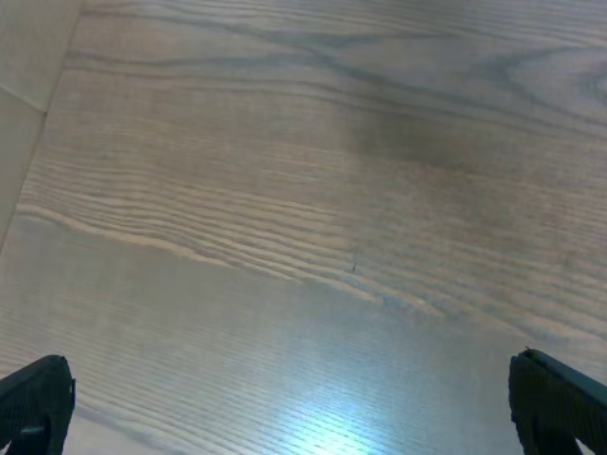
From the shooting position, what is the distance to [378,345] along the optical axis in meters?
0.391

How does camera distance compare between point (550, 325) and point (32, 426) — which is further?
point (550, 325)

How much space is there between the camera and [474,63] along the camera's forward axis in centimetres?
42.3

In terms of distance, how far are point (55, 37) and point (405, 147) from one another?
458 millimetres

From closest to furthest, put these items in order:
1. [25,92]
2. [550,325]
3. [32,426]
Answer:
[32,426] < [550,325] < [25,92]

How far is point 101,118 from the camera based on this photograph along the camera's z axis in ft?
1.657

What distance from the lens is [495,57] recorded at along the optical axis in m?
0.420

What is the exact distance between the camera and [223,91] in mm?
478

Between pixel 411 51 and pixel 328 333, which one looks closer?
pixel 328 333

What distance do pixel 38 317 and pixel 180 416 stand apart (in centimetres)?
20.8

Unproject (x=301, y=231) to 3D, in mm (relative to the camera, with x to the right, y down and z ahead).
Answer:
(-2, 5, 427)

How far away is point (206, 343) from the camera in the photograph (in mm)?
425

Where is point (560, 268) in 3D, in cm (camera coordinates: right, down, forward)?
(23.6, 3.8, 37.2)

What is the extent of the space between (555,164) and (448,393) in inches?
9.41

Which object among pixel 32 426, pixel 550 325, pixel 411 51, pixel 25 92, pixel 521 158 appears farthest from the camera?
pixel 25 92

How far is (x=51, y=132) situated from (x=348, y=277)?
41.6 centimetres

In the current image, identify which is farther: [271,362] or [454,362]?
[271,362]

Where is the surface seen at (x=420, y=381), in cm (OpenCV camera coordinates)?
(10.8, 14.2, 37.8)

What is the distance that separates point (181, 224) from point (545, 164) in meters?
0.378

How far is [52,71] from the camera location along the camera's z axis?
0.521m

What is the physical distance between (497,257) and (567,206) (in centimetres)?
8.0

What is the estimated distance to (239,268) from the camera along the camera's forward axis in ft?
1.421

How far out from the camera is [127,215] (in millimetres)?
472
